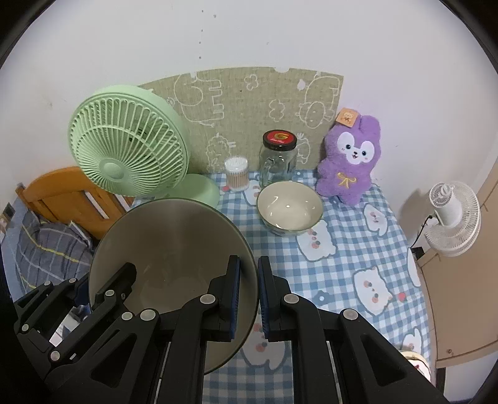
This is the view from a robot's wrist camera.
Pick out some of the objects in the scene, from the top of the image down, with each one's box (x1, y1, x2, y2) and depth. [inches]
green desk fan: [68, 85, 219, 208], 7.4 in
purple plush toy: [316, 114, 381, 206], 14.0 in
glass jar: [260, 130, 297, 188], 14.3 in
cotton swab container: [224, 156, 249, 191], 16.5 in
gray plaid cloth: [203, 173, 430, 404], 13.4 in

